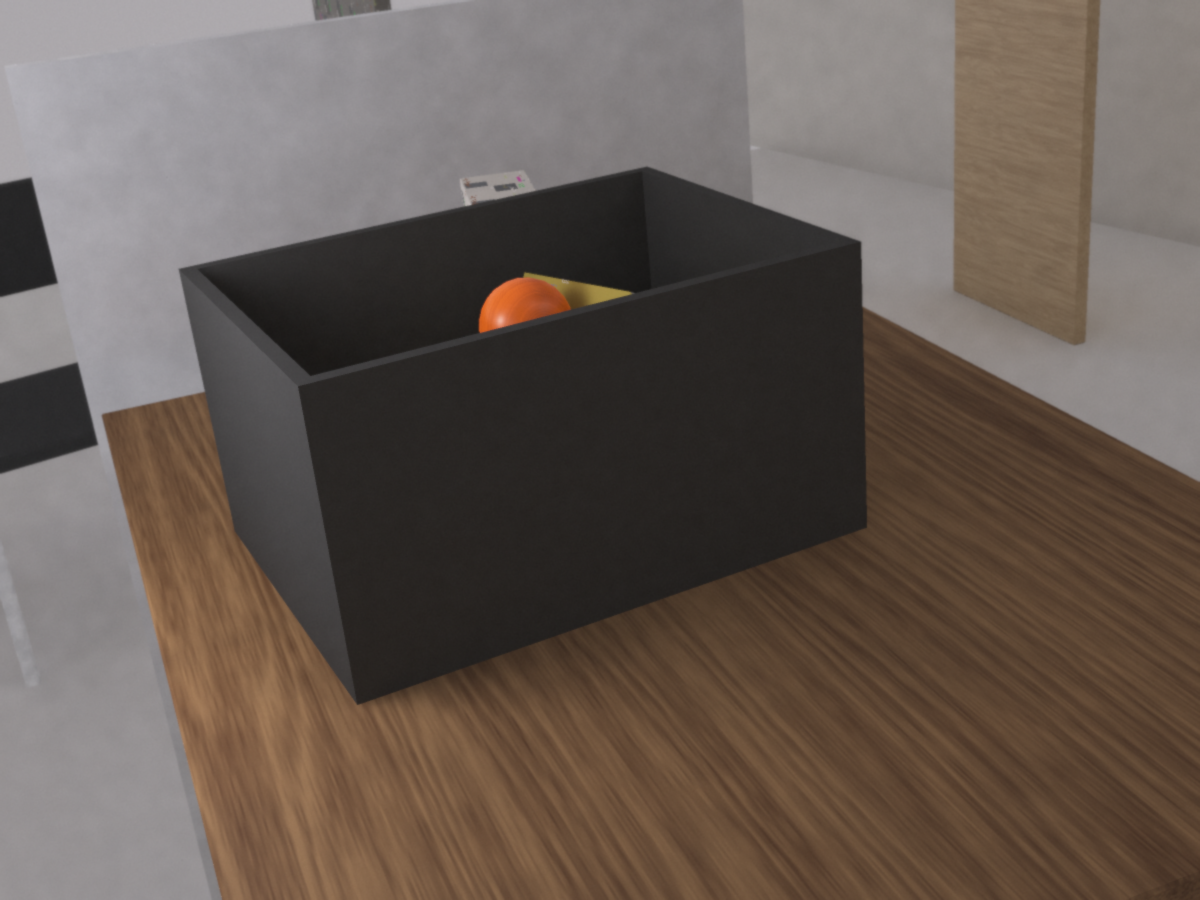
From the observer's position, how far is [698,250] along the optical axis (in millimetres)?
1212

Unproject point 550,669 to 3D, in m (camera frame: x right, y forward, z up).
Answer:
(-0.032, 0.980, -0.143)

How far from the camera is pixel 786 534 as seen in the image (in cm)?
108.4

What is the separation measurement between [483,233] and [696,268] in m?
0.174

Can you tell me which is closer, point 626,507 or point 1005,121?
point 626,507

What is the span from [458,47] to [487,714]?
87.1cm

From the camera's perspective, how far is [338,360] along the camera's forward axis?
119.1 cm

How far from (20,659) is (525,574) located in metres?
2.133

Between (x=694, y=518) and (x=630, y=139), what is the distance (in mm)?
759

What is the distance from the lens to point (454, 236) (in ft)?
3.946

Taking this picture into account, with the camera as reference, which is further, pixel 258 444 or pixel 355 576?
pixel 258 444

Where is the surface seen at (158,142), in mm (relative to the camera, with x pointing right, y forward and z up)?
(-440, 1502, 306)

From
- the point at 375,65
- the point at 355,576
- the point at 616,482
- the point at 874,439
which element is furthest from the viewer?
the point at 375,65

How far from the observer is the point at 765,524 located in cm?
107.2

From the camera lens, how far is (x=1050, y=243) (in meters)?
3.923

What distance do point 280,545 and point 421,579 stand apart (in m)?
0.148

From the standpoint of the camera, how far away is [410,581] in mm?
951

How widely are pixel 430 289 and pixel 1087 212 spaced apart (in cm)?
296.1

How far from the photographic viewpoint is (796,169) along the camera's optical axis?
5.852 meters

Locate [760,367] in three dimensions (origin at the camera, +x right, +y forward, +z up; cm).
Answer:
(10.9, 102.4, 5.6)

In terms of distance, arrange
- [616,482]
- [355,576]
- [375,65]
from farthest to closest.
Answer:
[375,65] → [616,482] → [355,576]

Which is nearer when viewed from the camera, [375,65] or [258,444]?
[258,444]

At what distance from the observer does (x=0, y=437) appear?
277.6 cm
